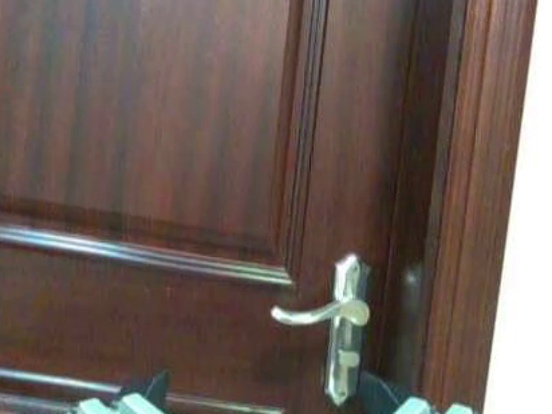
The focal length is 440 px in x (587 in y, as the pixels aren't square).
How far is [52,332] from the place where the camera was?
529 mm

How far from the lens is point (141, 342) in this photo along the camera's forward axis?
21.33 inches

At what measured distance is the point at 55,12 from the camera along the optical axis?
52.7 centimetres

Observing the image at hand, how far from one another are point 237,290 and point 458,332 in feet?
0.841

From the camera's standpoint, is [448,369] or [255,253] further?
[255,253]

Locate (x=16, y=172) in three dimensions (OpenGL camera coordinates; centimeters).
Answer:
(-32.3, 3.3, -52.3)

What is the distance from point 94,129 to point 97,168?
0.119 feet

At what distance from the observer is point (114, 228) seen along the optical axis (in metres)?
0.539

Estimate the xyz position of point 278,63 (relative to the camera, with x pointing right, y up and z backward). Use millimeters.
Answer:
(2, 134, -558)

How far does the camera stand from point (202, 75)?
549mm

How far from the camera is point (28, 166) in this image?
20.67 inches

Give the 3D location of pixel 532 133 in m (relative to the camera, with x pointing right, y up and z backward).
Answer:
(0.275, 0.058, -0.494)

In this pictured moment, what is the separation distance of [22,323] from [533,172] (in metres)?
0.616

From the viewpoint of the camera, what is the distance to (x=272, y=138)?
55.9 centimetres

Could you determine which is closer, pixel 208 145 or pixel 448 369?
pixel 448 369

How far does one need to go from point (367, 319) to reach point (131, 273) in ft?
0.997

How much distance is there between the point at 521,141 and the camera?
0.493 meters

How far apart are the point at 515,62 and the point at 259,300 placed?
342mm

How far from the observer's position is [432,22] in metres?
0.530

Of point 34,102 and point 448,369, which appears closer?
point 448,369

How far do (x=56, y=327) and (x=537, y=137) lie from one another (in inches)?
23.06
